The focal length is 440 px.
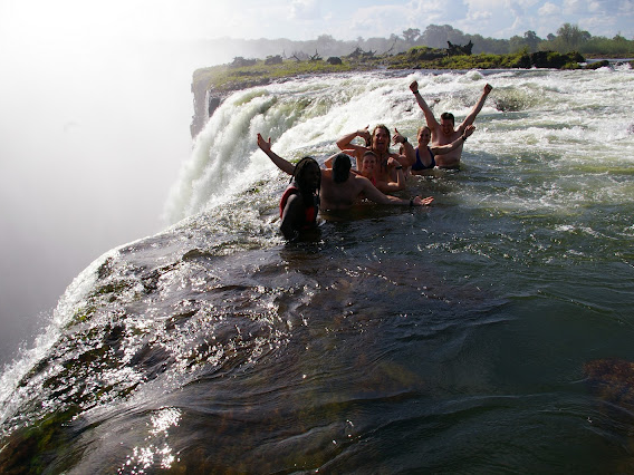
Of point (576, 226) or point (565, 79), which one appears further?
point (565, 79)

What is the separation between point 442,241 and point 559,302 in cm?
163

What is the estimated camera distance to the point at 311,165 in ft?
17.2

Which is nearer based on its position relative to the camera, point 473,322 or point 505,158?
point 473,322

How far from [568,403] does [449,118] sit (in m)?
6.75

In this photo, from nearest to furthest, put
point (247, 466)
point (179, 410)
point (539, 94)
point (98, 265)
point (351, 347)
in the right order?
point (247, 466) → point (179, 410) → point (351, 347) → point (98, 265) → point (539, 94)

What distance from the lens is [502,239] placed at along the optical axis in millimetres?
5187

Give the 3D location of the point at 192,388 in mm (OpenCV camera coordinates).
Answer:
(-800, 971, 2836)

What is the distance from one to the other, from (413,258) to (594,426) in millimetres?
2534

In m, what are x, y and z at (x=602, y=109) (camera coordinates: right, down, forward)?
(7.33, -3.29, 11.66)

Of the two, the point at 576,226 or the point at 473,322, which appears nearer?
the point at 473,322

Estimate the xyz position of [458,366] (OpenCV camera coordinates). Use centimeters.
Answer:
(94, 86, 299)

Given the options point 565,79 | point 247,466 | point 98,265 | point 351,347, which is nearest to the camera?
point 247,466

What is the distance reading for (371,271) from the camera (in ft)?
14.8

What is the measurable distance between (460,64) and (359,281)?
3140 centimetres

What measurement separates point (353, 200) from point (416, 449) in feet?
14.5

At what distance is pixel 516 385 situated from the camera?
2801 mm

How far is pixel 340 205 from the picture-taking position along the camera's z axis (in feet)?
21.2

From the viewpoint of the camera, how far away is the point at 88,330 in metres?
3.57

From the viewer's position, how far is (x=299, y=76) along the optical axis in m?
33.0

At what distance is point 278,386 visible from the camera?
2830 millimetres

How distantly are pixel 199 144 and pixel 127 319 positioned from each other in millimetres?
18653

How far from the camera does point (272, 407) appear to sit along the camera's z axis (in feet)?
8.66
